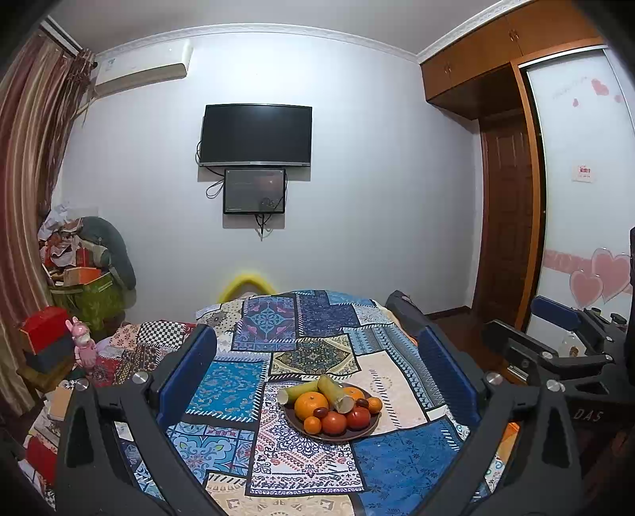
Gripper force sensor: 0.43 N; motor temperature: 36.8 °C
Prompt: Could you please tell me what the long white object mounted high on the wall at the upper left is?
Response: It is an air conditioner.

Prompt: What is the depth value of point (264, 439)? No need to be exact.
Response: 0.3 m.

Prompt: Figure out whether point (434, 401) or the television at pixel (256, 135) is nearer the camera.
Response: Point (434, 401).

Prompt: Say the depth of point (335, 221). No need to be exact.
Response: 1.7 m.

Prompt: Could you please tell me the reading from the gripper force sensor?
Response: The gripper force sensor reads 0.43 N.

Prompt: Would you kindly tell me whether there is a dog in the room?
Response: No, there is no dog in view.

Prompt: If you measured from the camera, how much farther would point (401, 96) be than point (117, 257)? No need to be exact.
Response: 0.4 m.

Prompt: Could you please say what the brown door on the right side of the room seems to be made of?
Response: The brown door seems to be made of wood.

